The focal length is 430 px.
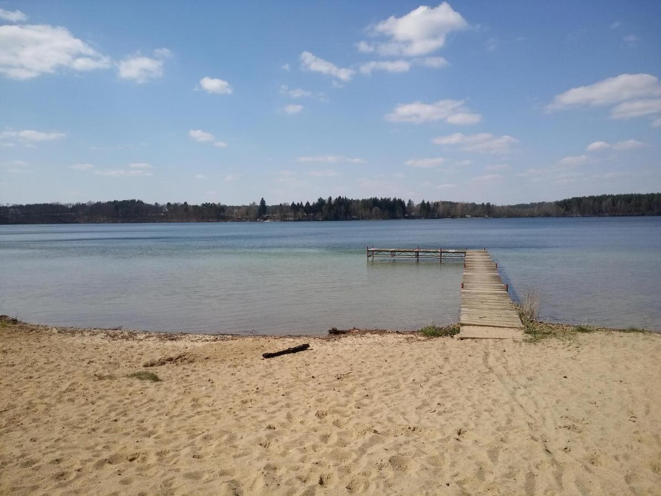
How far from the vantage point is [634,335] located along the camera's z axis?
10.2 meters

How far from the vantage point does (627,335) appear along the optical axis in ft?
33.7

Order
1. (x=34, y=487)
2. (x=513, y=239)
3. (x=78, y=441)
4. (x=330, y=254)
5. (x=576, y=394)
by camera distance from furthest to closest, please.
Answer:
(x=513, y=239)
(x=330, y=254)
(x=576, y=394)
(x=78, y=441)
(x=34, y=487)

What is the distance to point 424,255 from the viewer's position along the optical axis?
38.4 metres

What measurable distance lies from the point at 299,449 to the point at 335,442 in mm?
440

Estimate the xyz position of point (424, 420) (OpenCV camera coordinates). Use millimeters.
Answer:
(1240, 2273, 5680)

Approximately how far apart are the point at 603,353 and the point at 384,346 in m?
4.48

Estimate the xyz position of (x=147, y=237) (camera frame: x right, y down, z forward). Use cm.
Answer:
(-3352, -197, 7894)

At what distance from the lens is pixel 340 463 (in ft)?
15.2

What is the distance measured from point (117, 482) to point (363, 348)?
21.2 ft

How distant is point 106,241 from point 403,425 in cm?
6737

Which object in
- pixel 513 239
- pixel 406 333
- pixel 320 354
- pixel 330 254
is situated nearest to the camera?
pixel 320 354

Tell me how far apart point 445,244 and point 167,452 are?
50.2m

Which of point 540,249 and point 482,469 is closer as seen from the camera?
point 482,469

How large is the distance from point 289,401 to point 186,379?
2.37 metres

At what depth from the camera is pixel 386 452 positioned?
4.83 meters

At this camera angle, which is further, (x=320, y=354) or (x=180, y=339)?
(x=180, y=339)

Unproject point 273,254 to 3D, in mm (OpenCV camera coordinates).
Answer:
(-5328, 643, 40188)

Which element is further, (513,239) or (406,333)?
(513,239)

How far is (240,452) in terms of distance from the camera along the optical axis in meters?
4.89

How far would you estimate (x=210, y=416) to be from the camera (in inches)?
235

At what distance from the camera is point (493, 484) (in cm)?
420

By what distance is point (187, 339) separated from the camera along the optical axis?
11953 mm
